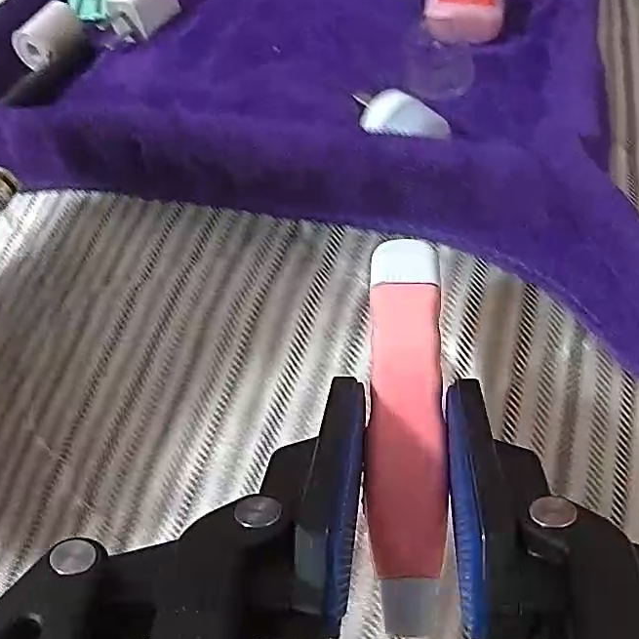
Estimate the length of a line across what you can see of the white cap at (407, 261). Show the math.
Real span ≈ 1.6 cm
Opposite edges: (371, 263), (439, 261)
Span in the image = √((439 − 371)² + (263 − 261)²) = 68 px
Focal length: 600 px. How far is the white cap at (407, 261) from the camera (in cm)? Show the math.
Depth = focal length × real span / span in the image = 600 × 1.6 / 68 = 14.1 cm
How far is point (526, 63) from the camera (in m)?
0.238
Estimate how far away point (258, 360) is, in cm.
17.2
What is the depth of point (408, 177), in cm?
17.0
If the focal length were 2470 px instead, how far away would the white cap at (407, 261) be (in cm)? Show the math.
Depth = focal length × real span / span in the image = 2470 × 1.6 / 68 = 58.1 cm
